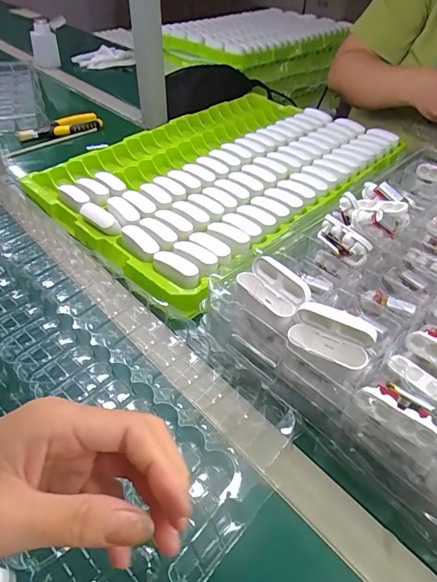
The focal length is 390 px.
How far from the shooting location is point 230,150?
2.190 feet

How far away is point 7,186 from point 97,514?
0.60 m

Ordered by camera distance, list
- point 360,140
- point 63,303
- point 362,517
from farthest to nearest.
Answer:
point 360,140 → point 63,303 → point 362,517

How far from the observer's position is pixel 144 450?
0.18 metres

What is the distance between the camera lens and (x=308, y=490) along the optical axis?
1.025 feet

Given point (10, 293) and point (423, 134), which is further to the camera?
point (423, 134)

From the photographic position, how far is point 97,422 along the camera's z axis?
0.593 ft

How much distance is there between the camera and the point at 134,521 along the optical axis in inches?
6.74

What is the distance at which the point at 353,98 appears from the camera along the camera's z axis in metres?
0.82

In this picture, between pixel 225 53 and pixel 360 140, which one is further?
pixel 225 53

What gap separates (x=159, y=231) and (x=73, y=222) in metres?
0.13

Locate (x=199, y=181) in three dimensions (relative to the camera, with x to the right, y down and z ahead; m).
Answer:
(-0.030, -0.168, 0.598)

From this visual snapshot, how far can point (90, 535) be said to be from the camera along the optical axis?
0.17 meters

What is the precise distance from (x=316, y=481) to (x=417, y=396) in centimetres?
10.5

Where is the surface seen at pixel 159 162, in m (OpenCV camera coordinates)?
(-0.107, -0.235, 0.708)

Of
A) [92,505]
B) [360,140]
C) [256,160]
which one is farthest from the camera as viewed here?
[360,140]

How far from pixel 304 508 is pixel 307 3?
8.782ft

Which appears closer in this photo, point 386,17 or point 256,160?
point 256,160

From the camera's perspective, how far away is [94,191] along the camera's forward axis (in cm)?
57.7

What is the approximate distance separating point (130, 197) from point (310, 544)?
0.47 m

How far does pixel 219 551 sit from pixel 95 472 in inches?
5.18

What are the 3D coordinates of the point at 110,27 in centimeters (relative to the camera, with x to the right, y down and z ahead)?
(-50.5, -123.3, 181.4)

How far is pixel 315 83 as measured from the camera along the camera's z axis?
1.22 metres
